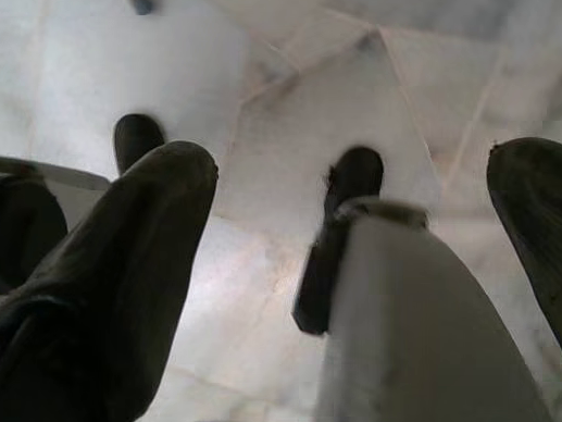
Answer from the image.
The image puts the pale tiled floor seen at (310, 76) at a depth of 57 cm.
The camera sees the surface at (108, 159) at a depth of 62 cm.
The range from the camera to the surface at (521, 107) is 56 cm.
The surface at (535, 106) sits 56 cm from the camera.
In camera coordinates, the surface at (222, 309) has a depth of 66 cm.
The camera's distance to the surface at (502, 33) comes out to 54 cm.
